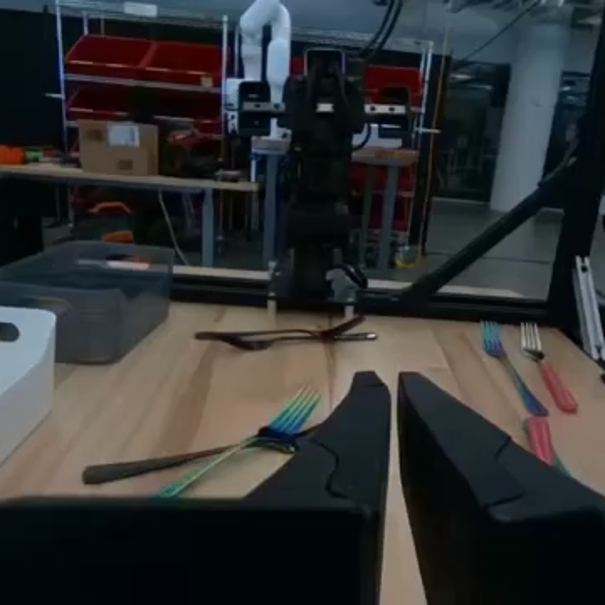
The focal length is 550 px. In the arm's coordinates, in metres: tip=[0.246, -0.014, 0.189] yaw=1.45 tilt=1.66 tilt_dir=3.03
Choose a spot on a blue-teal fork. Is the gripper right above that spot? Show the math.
Blue-teal fork: pixel (283, 429)
Going straight down, the gripper lands: below the image
Gap right in the image ~ -0.053 m
Gap up in the image ~ 0.310 m
Image right, in the arm's axes = (cos(yaw), sin(yaw)) = (cos(1.45), sin(1.45)) = (0.121, 0.993)
Image up, in the arm's axes = (-sin(yaw), cos(yaw)) = (-0.993, 0.121)
Move = gap right * image right + gap up * image up = -0.053 * (0.121, 0.993) + 0.310 * (-0.993, 0.121) = (-0.314, -0.015) m
New position = tip + move = (0.246, -0.014) + (-0.314, -0.015) = (-0.068, -0.029) m
Length of the move = sqrt((-0.314)**2 + (-0.015)**2) = 0.314 m
Lined up (within 0.02 m)? 0.314 >= 0.02, so no
